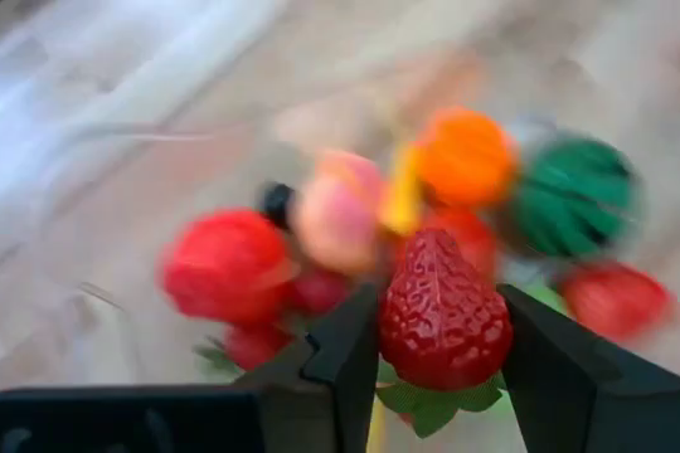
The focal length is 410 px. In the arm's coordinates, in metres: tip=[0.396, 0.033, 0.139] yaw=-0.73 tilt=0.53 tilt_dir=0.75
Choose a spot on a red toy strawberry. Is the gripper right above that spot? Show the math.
Red toy strawberry: pixel (441, 308)
Where the gripper would land: (436, 301)
Offset right in the image ≈ -0.001 m
Offset up in the image ≈ -0.001 m
Image right, in the arm's axes = (cos(yaw), sin(yaw)) = (cos(-0.73), sin(-0.73)) = (0.745, -0.667)
Image up, in the arm's axes = (-sin(yaw), cos(yaw)) = (0.667, 0.745)
Move = offset right · image right + offset up · image up = -0.001 · (0.745, -0.667) + (-0.001) · (0.667, 0.745) = (-0.001, 0.000) m
Goal = tip + move = (0.396, 0.033) + (-0.001, 0.000) = (0.395, 0.033) m
Length of the move = √((-0.001)² + 0.000²) = 0.001 m
Lined up (within 0.02 m)? 0.001 < 0.02, so yes
